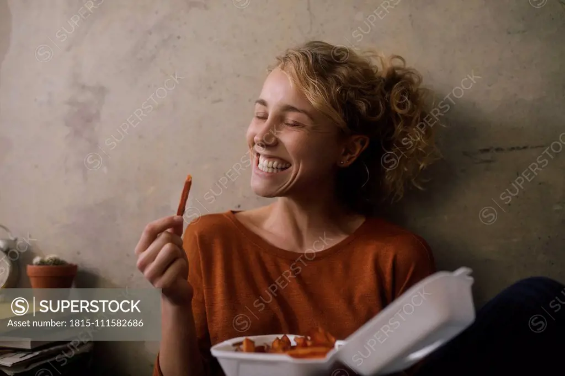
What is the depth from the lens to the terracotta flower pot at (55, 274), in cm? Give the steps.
Edge pixels: (26, 274), (76, 274)
True size across the view: about 12.7 cm
Apparent size = 76 - 26 = 50 px
Focal length: about 450 px
Depth = focal length * true size / apparent size = 450 * 12.7 / 50 = 114.3 cm
